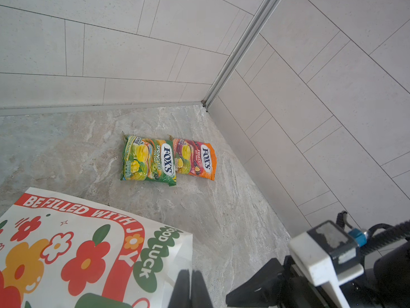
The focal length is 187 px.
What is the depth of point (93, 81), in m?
0.51
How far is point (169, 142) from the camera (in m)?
0.58
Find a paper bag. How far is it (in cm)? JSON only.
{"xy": [58, 254], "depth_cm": 15.8}
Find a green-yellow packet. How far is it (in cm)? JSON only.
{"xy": [149, 161], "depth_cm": 51.4}
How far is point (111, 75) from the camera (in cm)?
52.6
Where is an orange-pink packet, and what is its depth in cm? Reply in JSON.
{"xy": [194, 159], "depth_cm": 60.1}
